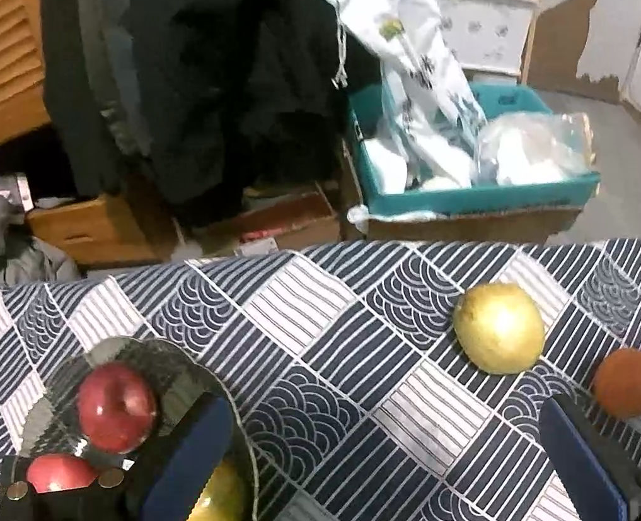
**Need depth of the point at 217,268 from the camera. No need to be exact. Use a full sentence.**
The depth at the point at 217,268 is 14in.

**What's the distance to the teal crate at 468,195 from the camera position? No need to be exact. Use a full sentence.**
The distance between the lens and the teal crate at 468,195 is 18in.

**is there a green-yellow fruit here
Write 1 for yes and 0 for no.**
1

